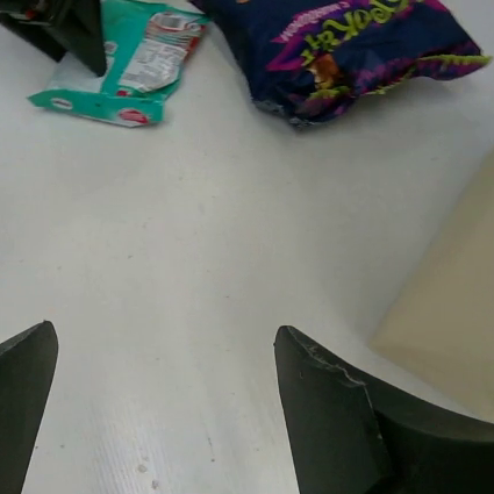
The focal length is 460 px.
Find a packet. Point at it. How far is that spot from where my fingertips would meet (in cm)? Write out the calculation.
Where the fingertips would meet: pixel (164, 336), depth ~ 14.9 cm
Packet: pixel (308, 55), depth ~ 38.6 cm
Ahead = object depth - fingertip depth = 38.6 - 14.9 = 23.7 cm
Right of the fingertips ~ 11.3 cm
Down from the fingertips ~ -21.4 cm
Distance = sqrt(ahead**2 + right**2 + down**2) = sqrt(23.7**2 + 11.3**2 + (-21.4)**2) = 33.9 cm
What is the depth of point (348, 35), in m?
0.389
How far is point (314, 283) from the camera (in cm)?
38.0
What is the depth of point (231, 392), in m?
0.361
